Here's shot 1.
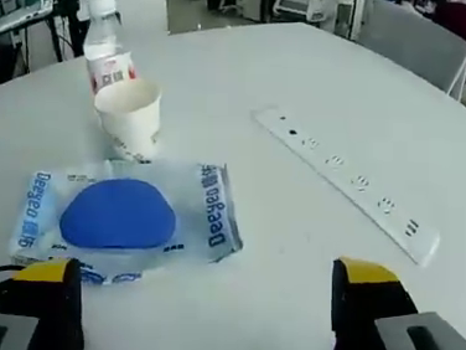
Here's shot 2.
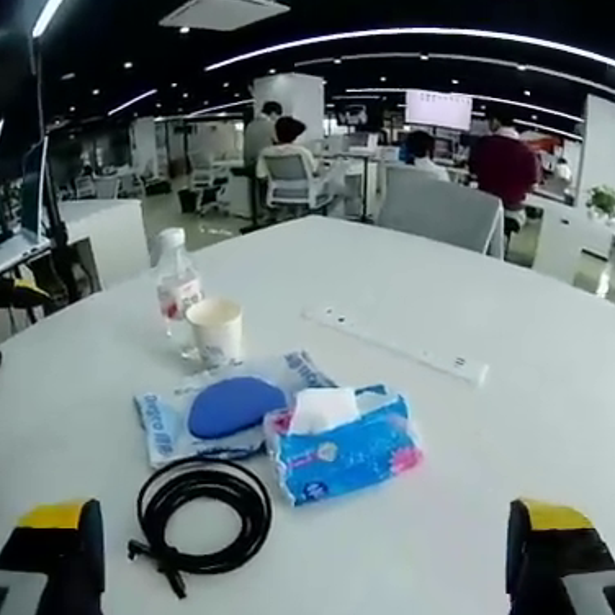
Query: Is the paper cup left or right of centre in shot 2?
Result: Left.
